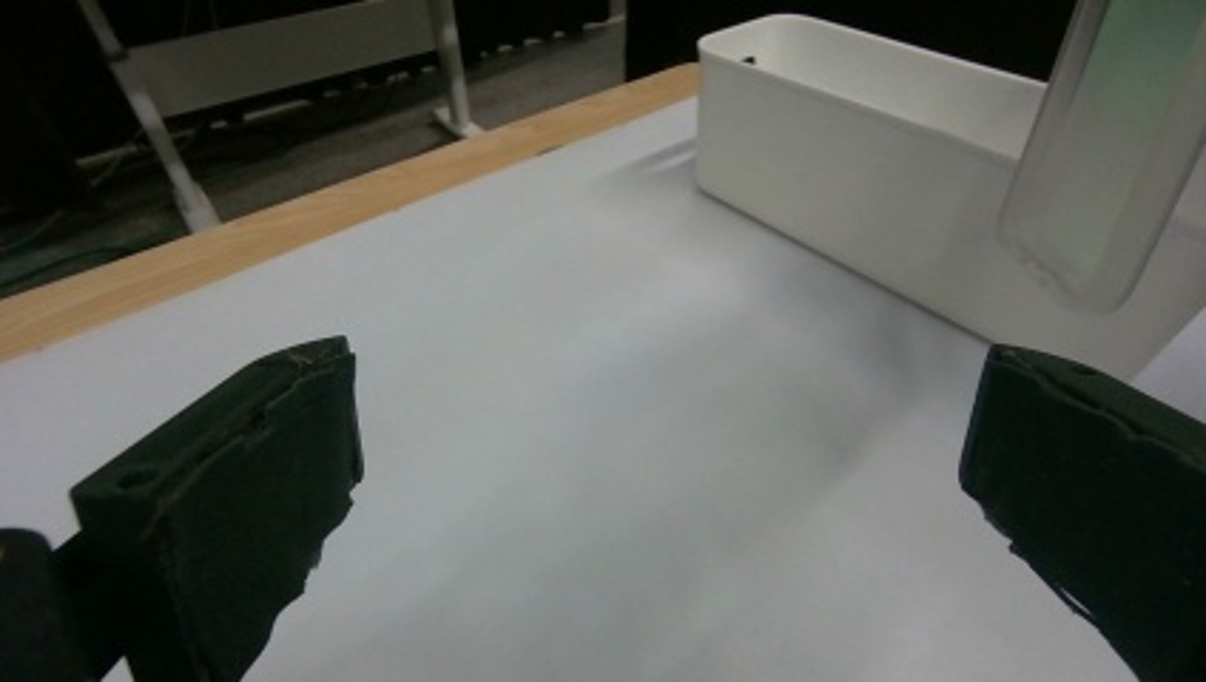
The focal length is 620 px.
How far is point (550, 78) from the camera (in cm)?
217.0
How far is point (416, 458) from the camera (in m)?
0.26
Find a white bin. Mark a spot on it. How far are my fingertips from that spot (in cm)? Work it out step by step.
Where the fingertips would meet: at (655, 382), depth ≈ 11.4 cm
White bin: at (866, 132), depth ≈ 30.4 cm
Forward = object depth - fingertip depth = 30.4 - 11.4 = 19.0 cm
Right of the fingertips ≈ 12.0 cm
Down from the fingertips ≈ -11.1 cm
Distance = √(forward² + right² + down²) = √(19.0² + 12.0² + (-11.1)²) = 25.1 cm
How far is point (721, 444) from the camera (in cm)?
26.9
